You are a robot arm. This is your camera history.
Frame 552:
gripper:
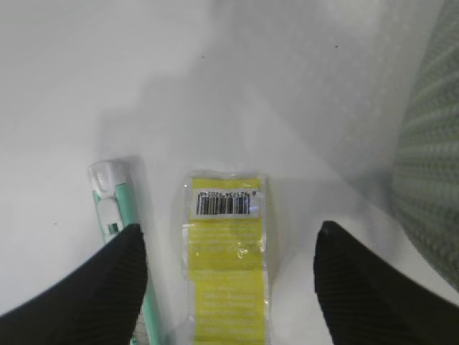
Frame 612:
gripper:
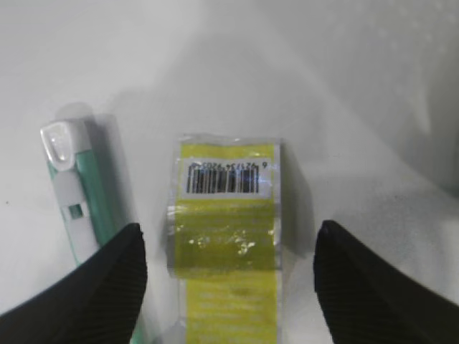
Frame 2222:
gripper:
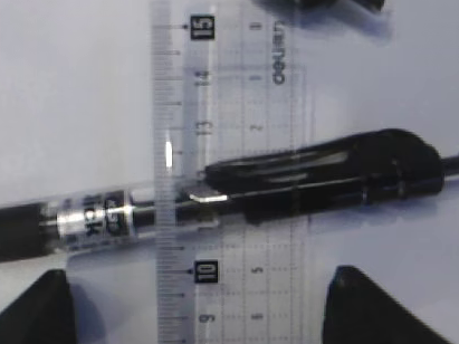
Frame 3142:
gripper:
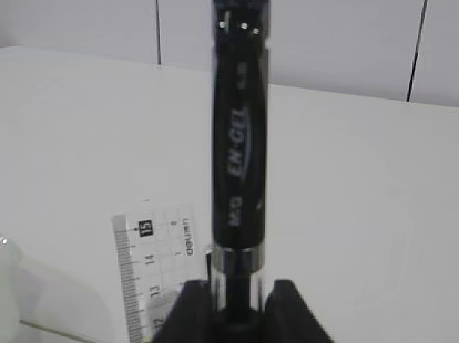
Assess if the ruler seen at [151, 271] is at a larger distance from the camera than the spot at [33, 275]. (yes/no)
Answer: No.
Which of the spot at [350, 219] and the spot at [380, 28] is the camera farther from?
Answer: The spot at [380, 28].
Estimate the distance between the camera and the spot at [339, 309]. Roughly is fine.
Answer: 14 in.
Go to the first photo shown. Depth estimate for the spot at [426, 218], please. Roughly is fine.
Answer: 4 in.
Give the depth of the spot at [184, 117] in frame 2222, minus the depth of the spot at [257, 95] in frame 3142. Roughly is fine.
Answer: 1 in.
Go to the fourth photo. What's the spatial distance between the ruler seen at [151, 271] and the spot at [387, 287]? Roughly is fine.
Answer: 10 in.
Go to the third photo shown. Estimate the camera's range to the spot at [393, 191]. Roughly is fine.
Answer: 5 in.
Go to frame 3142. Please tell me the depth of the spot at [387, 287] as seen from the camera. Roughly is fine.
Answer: 15 in.
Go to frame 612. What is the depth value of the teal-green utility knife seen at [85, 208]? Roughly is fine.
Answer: 5 in.
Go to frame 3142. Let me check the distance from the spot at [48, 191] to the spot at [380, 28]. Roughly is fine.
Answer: 20 in.
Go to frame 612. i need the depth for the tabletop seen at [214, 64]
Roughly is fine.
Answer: 5 in.
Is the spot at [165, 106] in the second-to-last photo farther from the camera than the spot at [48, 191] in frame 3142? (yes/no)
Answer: No.
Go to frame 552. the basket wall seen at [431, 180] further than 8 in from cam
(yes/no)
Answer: No.
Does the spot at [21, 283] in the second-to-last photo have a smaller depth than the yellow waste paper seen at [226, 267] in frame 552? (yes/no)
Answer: Yes.
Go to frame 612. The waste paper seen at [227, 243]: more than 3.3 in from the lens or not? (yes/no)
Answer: Yes.
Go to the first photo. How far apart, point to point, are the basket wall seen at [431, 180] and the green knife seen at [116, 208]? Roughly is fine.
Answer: 5 in.
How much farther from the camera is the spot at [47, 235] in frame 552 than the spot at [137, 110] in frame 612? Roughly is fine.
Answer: 2 in.
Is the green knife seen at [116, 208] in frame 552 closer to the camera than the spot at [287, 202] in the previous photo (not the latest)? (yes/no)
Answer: No.
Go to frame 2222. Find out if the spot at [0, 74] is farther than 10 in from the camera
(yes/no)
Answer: No.
